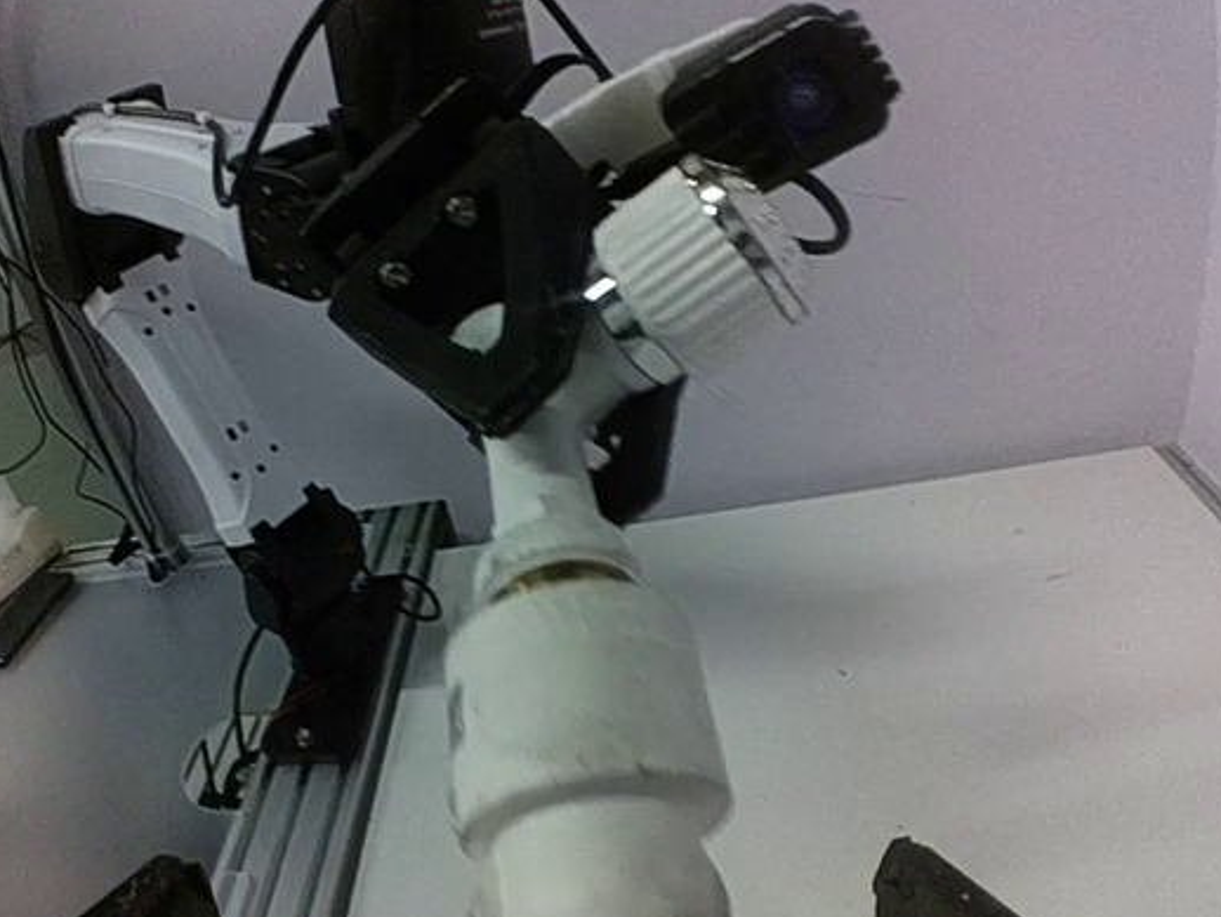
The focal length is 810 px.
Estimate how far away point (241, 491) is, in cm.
50.9
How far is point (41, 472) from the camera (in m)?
0.799
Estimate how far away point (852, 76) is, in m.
0.164
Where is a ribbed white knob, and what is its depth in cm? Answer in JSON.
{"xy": [701, 253], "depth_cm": 13.7}
